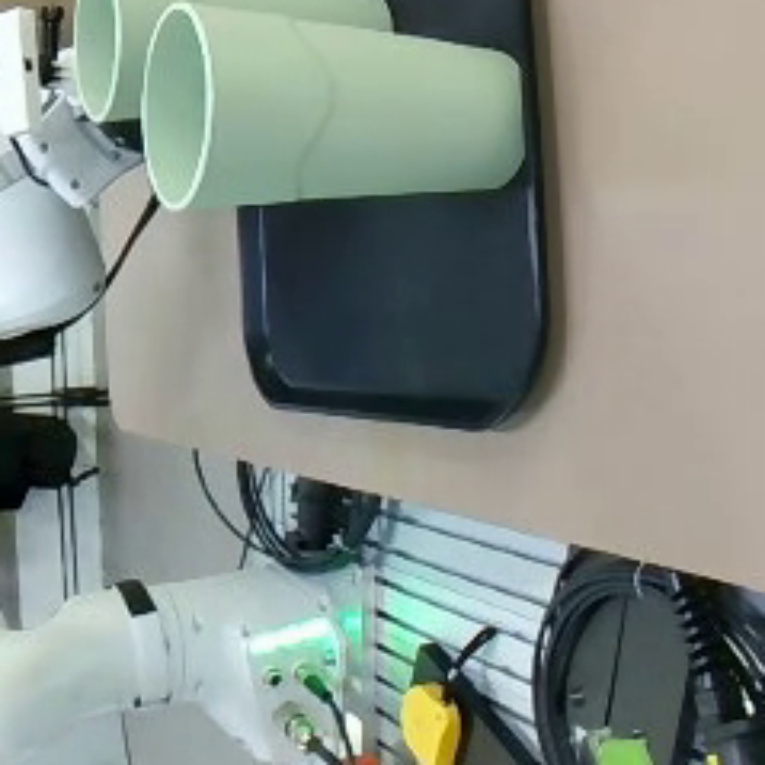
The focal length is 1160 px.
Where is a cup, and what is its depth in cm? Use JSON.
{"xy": [270, 110], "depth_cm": 44.1}
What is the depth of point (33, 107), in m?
0.67
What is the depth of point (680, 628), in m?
0.59
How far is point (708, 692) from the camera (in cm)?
57.1
